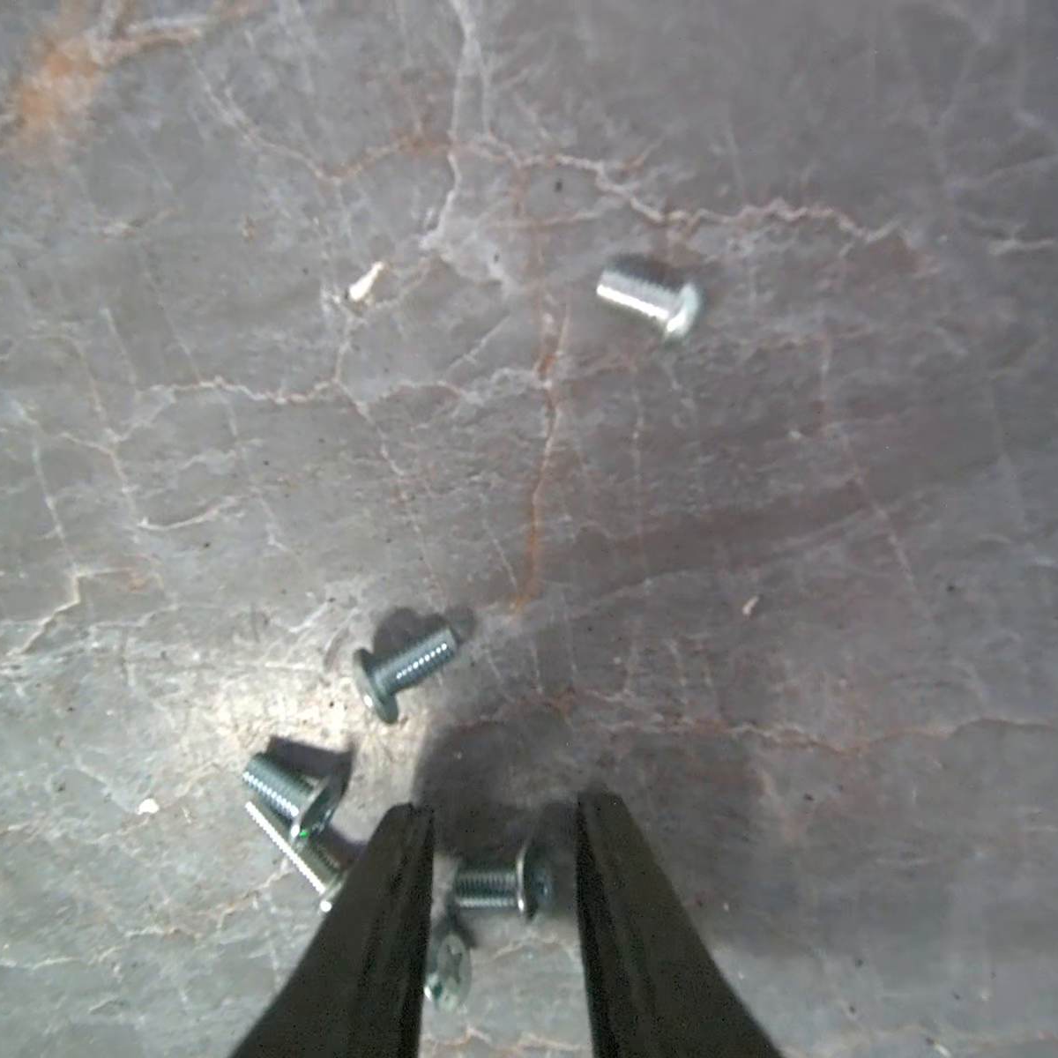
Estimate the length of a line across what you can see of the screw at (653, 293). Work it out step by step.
Real size ≈ 1.4 cm
Edges: (608, 265), (696, 321)
Size in pixels = √((696 - 608)² + (321 - 265)²) = 104 px
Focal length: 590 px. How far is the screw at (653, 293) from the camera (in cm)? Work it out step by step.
Depth = focal length × real size / size in pixels = 590 × 1.4 / 104 = 7.9 cm
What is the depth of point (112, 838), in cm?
11.1
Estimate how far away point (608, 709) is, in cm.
9.5
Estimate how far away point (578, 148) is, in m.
0.083
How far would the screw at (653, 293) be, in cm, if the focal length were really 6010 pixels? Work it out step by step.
Depth = focal length × real size / size in pixels = 6010 × 1.4 / 104 = 80.9 cm
